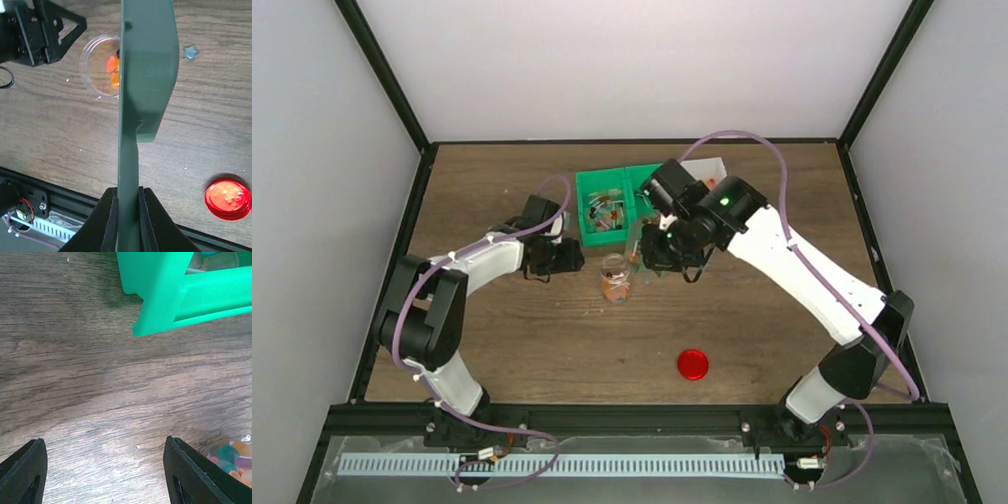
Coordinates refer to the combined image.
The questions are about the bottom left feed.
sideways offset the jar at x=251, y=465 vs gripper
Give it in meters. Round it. Should be 0.09 m to the right.
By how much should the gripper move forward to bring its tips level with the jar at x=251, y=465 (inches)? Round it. Roughly 1 in ahead of the tips.
